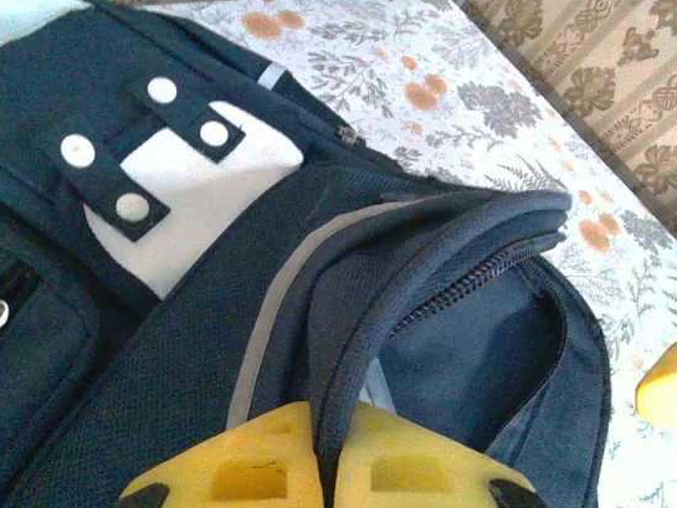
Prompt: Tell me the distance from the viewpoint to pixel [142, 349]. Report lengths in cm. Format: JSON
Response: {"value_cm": 18.0}

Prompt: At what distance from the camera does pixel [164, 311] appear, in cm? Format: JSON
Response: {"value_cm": 19.2}

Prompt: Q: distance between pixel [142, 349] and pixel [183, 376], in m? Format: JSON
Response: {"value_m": 0.020}

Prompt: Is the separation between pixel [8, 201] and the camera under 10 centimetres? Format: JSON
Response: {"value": false}

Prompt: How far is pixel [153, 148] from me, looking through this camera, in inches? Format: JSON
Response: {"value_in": 9.7}

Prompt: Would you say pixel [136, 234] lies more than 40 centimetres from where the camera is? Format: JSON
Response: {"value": false}

